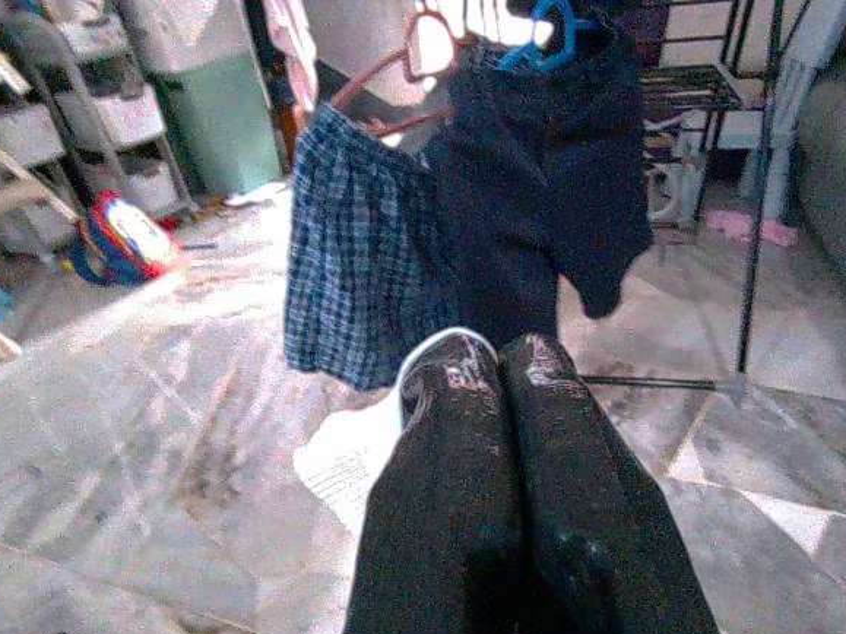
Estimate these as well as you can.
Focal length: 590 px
Determine the physical width of the cloth at [366, 298].
A) 324 mm
B) 158 mm
C) 665 mm
B
